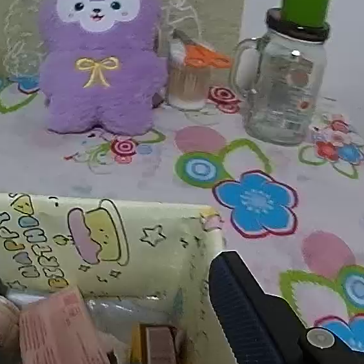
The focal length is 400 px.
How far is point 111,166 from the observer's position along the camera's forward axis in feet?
1.275

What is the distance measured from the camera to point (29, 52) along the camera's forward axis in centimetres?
50.3

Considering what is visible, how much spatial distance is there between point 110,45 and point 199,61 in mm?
97

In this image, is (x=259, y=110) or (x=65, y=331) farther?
(x=259, y=110)

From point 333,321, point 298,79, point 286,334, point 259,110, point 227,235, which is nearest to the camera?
point 286,334

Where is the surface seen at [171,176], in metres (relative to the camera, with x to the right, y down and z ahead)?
(-0.010, -0.006, 0.391)

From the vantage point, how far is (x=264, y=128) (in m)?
0.441

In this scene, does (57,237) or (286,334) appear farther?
(57,237)

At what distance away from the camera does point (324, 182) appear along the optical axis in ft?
1.351

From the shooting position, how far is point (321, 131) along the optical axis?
0.488 metres

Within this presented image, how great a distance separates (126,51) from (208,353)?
0.319 m

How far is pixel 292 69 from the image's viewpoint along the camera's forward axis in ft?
1.298

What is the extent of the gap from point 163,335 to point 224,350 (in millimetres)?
49

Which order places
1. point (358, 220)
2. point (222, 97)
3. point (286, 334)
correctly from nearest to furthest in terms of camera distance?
point (286, 334) < point (358, 220) < point (222, 97)

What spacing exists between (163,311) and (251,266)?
91 mm

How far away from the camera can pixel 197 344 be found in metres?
0.183

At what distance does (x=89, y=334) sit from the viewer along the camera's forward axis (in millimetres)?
177

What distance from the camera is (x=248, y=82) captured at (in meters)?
0.451

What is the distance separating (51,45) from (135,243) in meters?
0.280

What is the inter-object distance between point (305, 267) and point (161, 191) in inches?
5.83

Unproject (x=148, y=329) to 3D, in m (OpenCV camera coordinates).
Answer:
(-0.015, 0.077, 0.198)

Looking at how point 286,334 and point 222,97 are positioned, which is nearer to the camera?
point 286,334

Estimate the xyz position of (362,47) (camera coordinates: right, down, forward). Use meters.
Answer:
(0.284, -0.192, 0.538)
